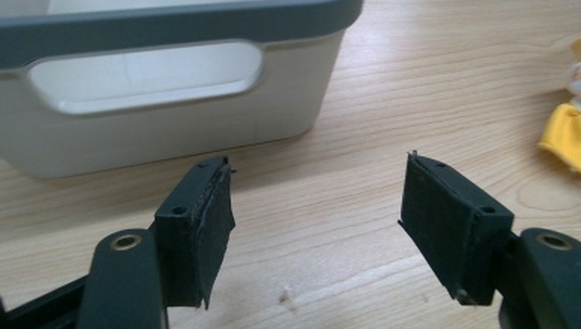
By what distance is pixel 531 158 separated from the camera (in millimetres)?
206

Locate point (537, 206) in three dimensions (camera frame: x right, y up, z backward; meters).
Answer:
(0.139, -0.024, -0.184)

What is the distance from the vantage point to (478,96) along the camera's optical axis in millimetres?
238

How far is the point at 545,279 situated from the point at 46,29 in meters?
0.140

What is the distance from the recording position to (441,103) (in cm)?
23.0

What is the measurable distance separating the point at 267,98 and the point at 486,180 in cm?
13.8

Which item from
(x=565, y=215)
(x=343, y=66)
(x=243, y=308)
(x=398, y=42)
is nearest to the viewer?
(x=243, y=308)

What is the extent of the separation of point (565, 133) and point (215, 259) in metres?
0.214

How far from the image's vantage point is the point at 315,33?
0.416 ft

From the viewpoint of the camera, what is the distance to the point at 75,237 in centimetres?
15.0

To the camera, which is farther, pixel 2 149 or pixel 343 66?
pixel 343 66

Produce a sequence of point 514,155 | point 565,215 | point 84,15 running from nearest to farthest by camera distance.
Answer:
point 84,15 < point 565,215 < point 514,155

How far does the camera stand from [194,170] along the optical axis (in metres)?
0.090

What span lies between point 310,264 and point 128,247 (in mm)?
103

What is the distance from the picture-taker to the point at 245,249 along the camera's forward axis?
15.4 cm

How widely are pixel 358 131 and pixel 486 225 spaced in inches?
5.53

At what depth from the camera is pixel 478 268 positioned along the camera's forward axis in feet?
0.239

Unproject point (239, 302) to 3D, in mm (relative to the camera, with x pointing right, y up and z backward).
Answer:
(-22, -60, -140)

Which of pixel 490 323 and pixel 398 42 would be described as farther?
pixel 398 42

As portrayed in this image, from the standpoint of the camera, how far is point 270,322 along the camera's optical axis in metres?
0.137

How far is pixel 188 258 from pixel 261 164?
0.381 ft

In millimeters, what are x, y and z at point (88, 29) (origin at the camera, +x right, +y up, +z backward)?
(-65, 43, -101)

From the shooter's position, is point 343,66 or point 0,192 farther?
point 343,66
